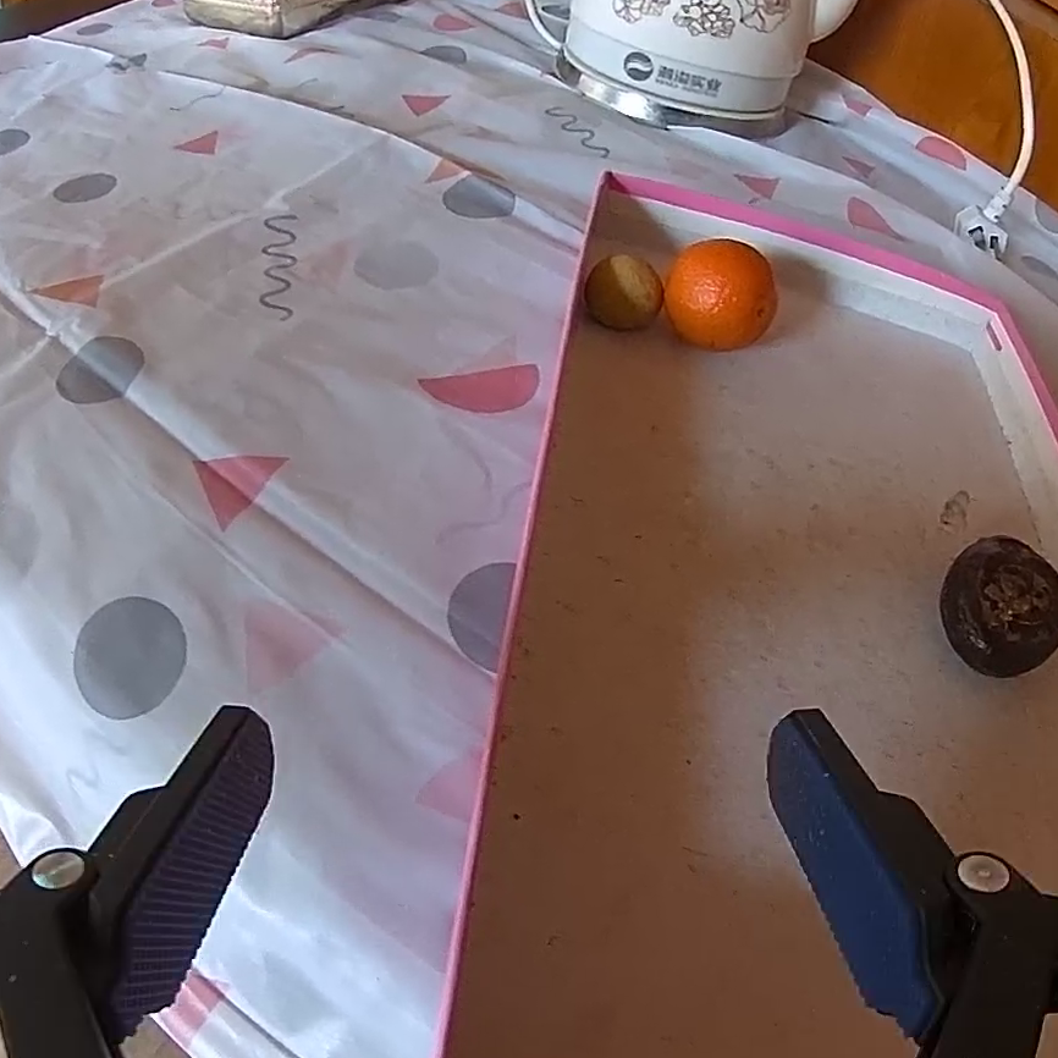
The orange at column 717, row 285 vs the small yellow fruit at column 622, row 290: smaller in real life is the small yellow fruit.
In this photo, the way the dark round fruit at column 1002, row 605 must go, left or right, to reach the small yellow fruit at column 622, row 290 is left.
For the orange at column 717, row 285 to get to the dark round fruit at column 1002, row 605, it must be dragged across the image to the right.
Considering only the image's vertical axis, the way the small yellow fruit at column 622, row 290 lies from the dark round fruit at column 1002, row 605 is up.
